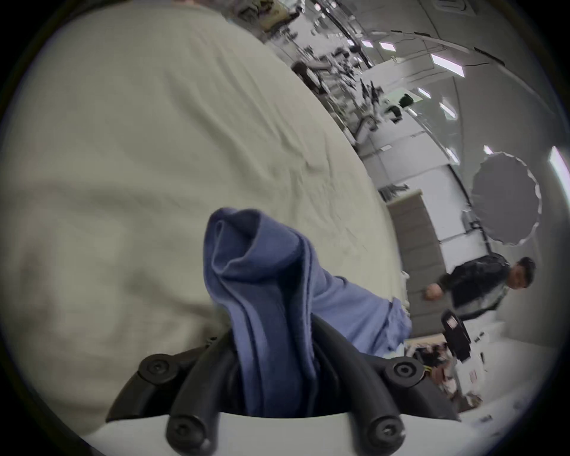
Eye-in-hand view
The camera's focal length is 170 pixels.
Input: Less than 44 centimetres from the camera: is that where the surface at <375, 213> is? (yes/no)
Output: no
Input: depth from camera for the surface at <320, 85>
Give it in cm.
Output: 331.3
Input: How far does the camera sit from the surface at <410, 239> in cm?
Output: 108.0
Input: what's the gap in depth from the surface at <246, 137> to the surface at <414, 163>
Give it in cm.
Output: 211.6
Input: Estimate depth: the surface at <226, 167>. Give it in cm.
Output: 13.0
